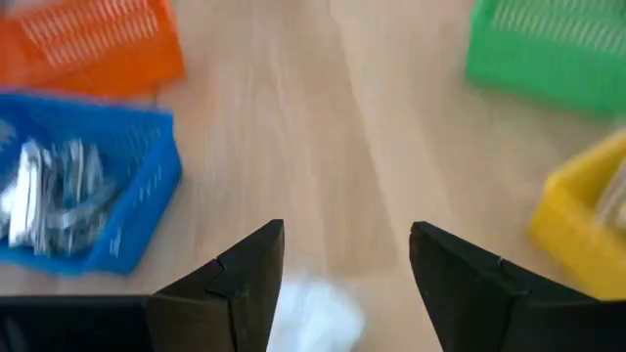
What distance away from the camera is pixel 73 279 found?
225 mm

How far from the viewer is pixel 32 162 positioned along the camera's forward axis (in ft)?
0.689

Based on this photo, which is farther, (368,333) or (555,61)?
(555,61)

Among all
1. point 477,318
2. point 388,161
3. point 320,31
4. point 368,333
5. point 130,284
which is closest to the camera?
point 477,318

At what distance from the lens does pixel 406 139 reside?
270mm

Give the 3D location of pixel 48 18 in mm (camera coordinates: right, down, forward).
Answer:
(-264, -160, 314)

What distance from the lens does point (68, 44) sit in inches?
12.97

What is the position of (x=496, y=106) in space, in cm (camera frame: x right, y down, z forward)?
(16.4, -6.5, 28.3)

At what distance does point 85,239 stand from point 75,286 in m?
0.038

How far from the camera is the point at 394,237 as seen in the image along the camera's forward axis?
8.95 inches

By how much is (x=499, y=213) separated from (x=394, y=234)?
79 millimetres

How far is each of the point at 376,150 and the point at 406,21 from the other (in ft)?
0.614

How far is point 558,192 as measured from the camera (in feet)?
0.599

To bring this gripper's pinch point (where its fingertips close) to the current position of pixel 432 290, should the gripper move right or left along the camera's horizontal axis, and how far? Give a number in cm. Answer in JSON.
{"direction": "right", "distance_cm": 2.3}

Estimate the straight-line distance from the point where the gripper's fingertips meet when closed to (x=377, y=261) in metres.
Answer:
0.121

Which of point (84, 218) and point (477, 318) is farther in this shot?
point (84, 218)

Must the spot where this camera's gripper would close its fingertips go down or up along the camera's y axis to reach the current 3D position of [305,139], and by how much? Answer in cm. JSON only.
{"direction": "up", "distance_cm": 5.2}

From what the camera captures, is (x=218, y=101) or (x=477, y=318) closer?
(x=477, y=318)

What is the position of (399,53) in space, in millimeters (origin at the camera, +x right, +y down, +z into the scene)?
(89, -130, 329)

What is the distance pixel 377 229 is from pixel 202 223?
0.131m

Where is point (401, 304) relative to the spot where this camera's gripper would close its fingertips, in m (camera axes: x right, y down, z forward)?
(0.046, 0.063, 0.095)

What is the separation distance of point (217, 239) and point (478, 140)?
0.225 metres

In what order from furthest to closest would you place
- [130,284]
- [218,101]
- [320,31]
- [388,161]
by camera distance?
[320,31]
[218,101]
[388,161]
[130,284]

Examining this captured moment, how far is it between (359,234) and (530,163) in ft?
0.492

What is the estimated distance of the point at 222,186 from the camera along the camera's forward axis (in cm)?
25.9

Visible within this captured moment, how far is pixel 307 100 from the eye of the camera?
0.302 metres

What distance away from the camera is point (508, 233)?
22.3 cm
